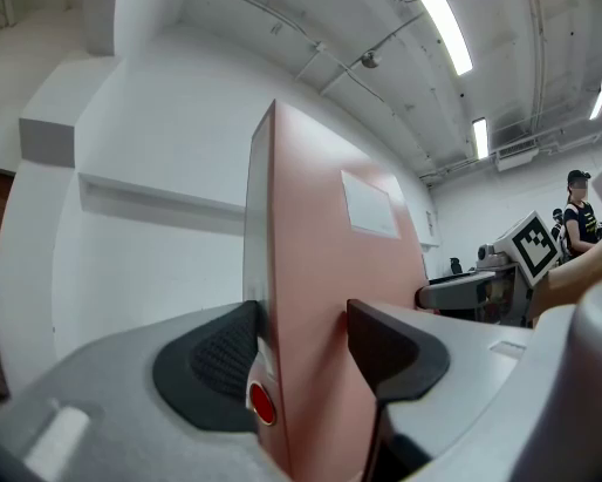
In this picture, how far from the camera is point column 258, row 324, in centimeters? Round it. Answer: roughly 10 cm
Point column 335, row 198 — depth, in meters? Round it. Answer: roughly 0.12 m
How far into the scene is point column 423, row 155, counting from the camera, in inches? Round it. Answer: roughly 117 in
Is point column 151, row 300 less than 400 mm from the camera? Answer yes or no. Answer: no
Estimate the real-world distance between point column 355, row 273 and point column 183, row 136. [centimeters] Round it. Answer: roughly 123 cm
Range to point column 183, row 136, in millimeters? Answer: roughly 846 mm
